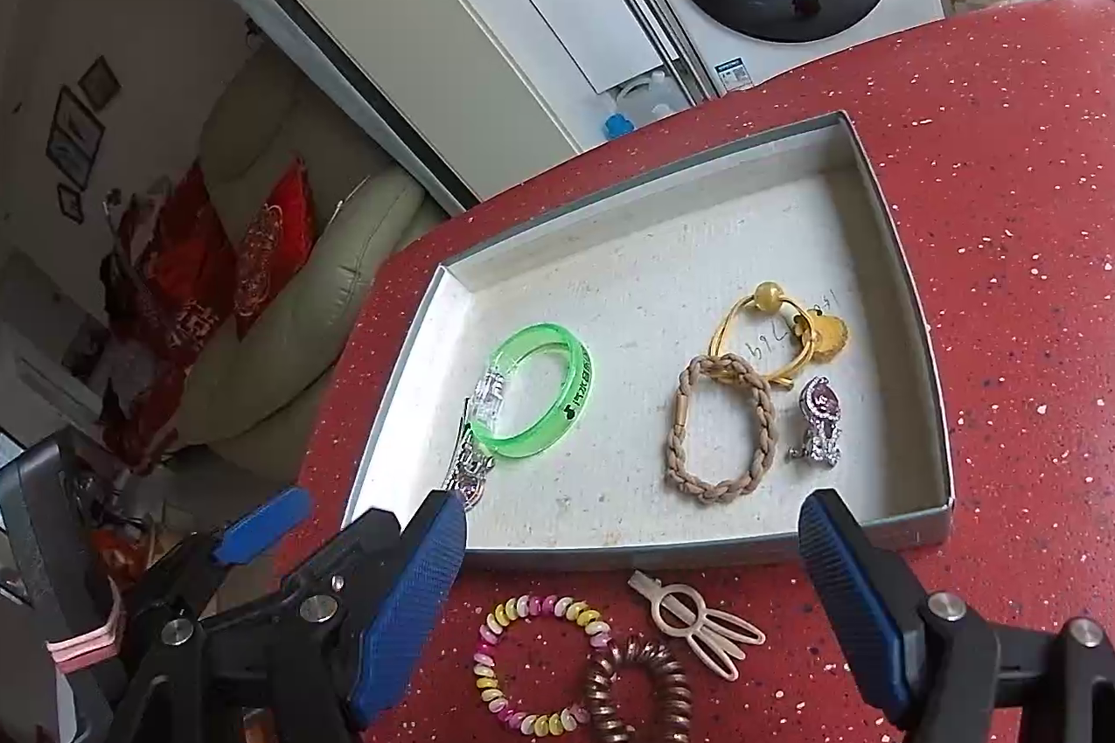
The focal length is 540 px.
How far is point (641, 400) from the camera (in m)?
0.249
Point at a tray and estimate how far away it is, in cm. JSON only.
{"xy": [642, 266], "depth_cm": 30.5}
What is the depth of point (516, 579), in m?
0.232
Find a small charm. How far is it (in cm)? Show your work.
Pixel: (817, 396)
Endpoints: (812, 461), (829, 382)
Span in pixels = √((829 - 812)² + (461 - 382)²) = 81 px
Actual span ≈ 3.0 cm
Distance = focal length × actual span / span in pixels = 540 × 3.0 / 81 = 20.0 cm
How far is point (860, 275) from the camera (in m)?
0.223
